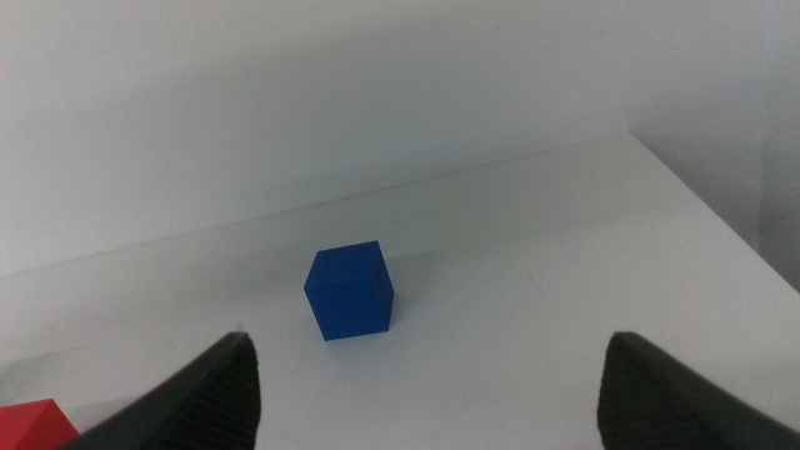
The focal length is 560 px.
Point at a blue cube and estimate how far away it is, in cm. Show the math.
Pixel: (348, 290)
Opposite edges: (340, 248), (357, 335)
Size in pixels = sqrt((357 - 340)^2 + (335 - 248)^2) = 89 px
True size ≈ 6.7 cm
Distance from the camera = focal length * true size / size in pixels = 560 * 6.7 / 89 = 42.2 cm
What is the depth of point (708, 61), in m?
0.584
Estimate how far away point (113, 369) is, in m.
0.461
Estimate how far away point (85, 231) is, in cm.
69.4
